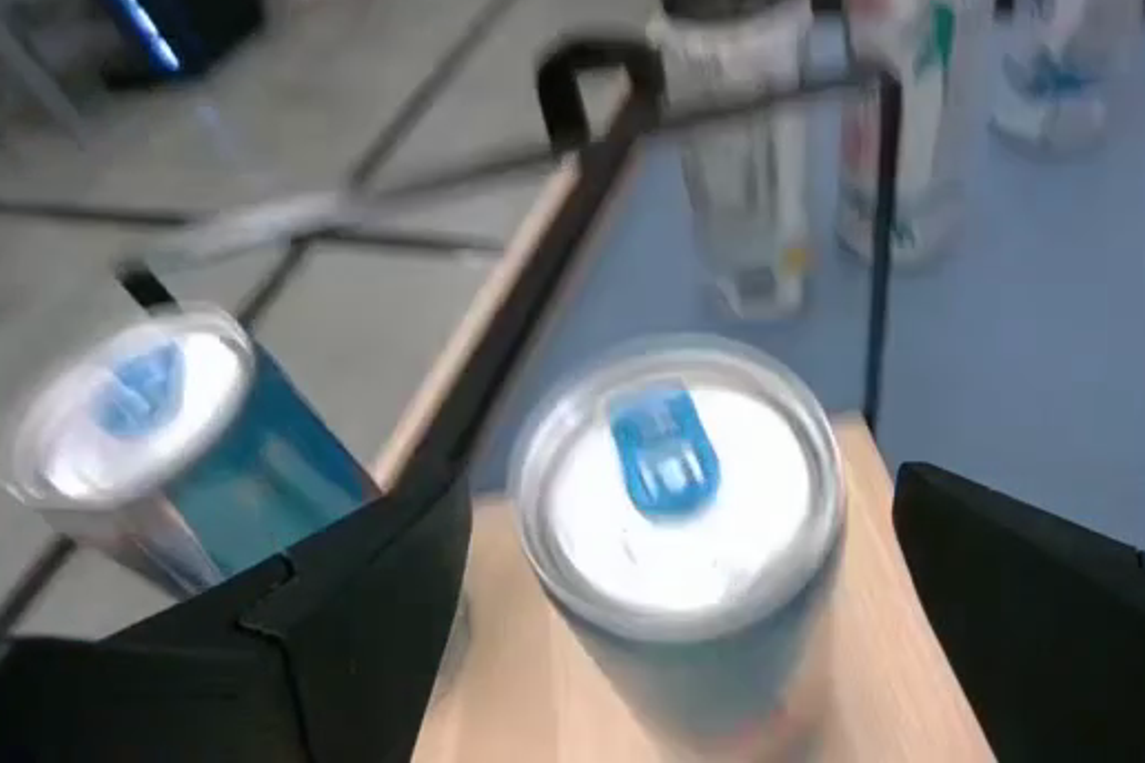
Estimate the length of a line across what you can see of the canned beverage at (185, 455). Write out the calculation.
True span ≈ 5.4 cm
Endpoints: (81, 542), (283, 375)
Span in the image = √((283 - 81)² + (542 - 375)²) = 262 px
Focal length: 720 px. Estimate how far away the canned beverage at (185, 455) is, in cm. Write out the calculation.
Depth = focal length · true span / span in the image = 720 · 5.4 / 262 = 14.8 cm
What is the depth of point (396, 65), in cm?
278.8
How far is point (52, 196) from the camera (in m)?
2.60
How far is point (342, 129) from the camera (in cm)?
251.1
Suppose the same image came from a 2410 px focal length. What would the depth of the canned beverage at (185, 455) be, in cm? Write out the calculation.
Depth = focal length · true span / span in the image = 2410 · 5.4 / 262 = 49.7 cm
